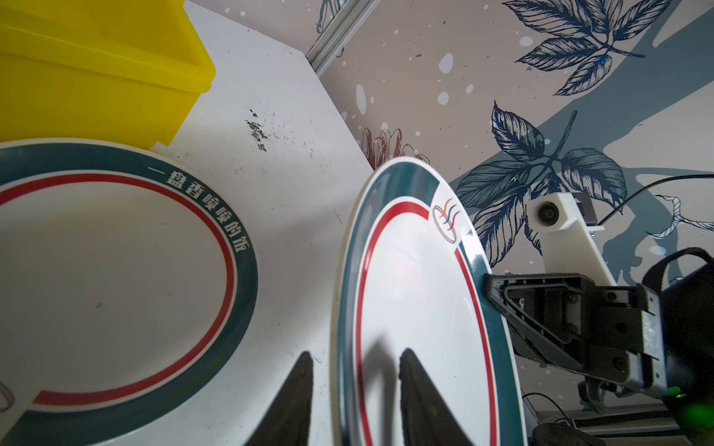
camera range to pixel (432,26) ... 51.2 cm
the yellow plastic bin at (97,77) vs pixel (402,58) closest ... the yellow plastic bin at (97,77)
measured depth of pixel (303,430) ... 7.5 cm
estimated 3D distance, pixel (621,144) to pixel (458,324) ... 49.7 cm
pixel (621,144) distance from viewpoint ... 42.1 cm
